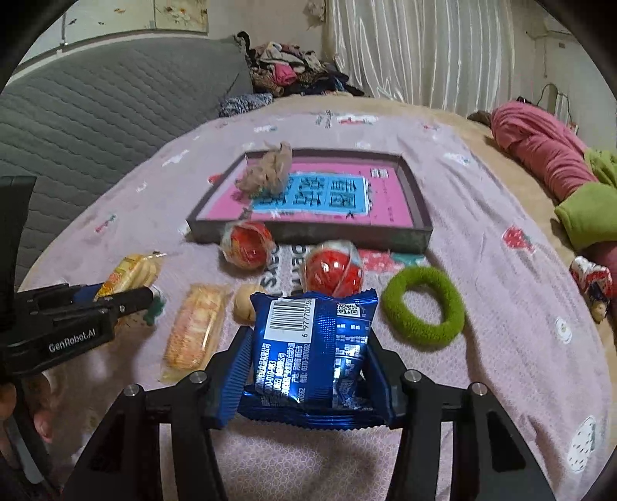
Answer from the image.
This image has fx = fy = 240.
Now find how far point (x=164, y=303) is from point (x=367, y=88). (Unit: inches)
=> 99.4 inches.
What depth does the camera see point (x=367, y=88) at? (Unit: inches)
=> 70.2 inches.
Distance from camera: which is greater, point (x=349, y=115) or point (x=164, y=303)?
=> Point (x=349, y=115).
